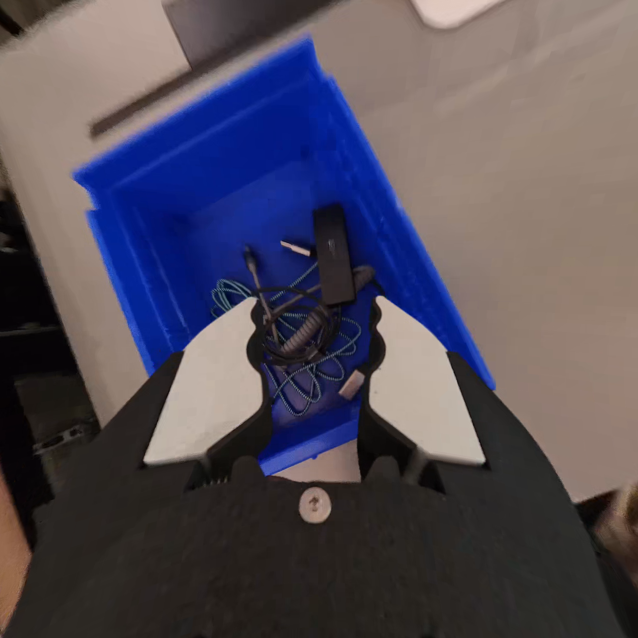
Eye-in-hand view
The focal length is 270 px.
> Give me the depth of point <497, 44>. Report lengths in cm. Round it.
28 cm.
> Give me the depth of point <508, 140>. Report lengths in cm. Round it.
27 cm.
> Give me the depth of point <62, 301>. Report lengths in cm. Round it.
32 cm.
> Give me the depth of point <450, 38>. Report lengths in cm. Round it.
28 cm.
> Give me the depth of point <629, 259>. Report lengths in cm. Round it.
25 cm.
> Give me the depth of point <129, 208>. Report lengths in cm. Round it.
25 cm.
